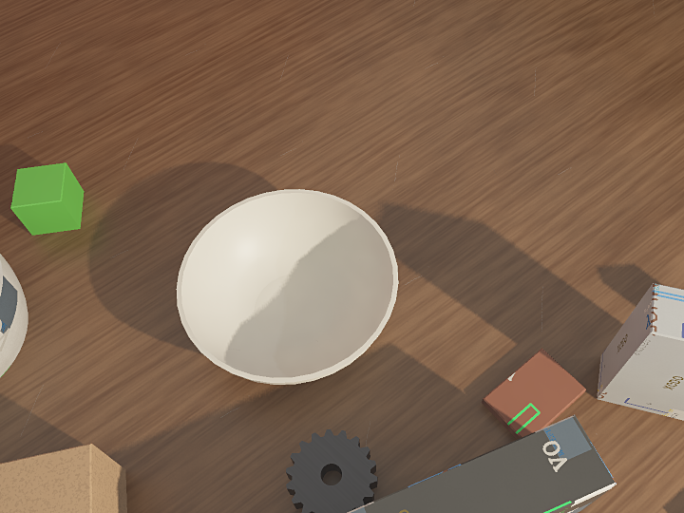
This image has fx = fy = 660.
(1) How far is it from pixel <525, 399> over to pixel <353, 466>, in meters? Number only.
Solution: 0.112
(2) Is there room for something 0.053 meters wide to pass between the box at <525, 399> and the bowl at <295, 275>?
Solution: Yes.
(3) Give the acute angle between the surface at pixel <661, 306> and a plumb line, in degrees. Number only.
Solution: 90
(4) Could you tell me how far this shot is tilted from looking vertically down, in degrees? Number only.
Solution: 32
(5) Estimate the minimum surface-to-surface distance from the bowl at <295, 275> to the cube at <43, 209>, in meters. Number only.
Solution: 0.110
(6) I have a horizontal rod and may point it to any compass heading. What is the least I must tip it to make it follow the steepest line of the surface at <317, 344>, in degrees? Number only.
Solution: 6
